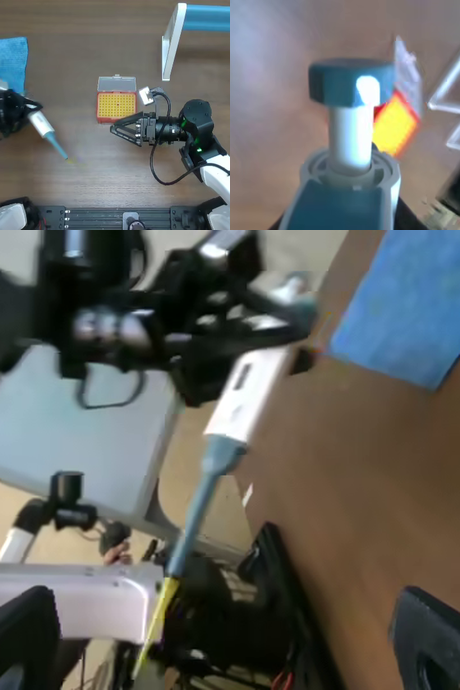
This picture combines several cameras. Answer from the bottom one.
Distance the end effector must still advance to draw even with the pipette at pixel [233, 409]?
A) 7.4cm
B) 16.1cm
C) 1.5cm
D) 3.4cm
B
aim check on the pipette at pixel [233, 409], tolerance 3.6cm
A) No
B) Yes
B
